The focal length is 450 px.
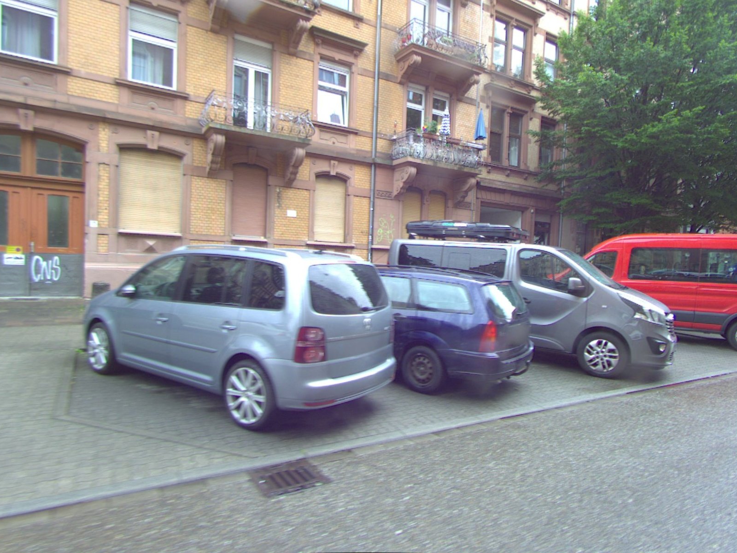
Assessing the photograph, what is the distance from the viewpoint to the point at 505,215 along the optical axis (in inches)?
824

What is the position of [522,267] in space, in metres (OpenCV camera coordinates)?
(2.56, -0.15, 7.53)

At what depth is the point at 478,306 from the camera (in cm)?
530

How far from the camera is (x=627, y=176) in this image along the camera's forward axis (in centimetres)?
1702

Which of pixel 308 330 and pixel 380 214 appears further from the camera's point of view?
pixel 380 214

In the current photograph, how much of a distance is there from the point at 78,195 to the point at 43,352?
7.06m

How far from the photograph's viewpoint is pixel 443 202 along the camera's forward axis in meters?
17.5

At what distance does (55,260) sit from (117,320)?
8.10m

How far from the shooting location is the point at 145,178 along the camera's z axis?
12444 mm

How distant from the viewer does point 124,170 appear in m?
12.1

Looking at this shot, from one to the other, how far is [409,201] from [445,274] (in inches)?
449

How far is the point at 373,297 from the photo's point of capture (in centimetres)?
468

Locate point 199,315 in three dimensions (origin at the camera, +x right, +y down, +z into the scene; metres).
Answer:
(-1.67, 0.37, 4.49)

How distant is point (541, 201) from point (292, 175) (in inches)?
472

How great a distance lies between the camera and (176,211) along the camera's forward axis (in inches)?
505

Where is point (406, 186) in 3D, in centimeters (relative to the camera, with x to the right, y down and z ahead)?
(140, -318, 1673)

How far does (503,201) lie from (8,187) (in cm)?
1674

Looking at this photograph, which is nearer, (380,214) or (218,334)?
(218,334)

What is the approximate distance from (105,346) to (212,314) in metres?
2.06

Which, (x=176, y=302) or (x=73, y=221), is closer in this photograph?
(x=176, y=302)

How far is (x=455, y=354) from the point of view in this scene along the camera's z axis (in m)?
5.36

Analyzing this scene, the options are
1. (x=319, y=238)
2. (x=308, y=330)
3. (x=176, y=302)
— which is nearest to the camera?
(x=308, y=330)

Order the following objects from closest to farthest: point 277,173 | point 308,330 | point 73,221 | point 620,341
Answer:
point 308,330, point 620,341, point 73,221, point 277,173
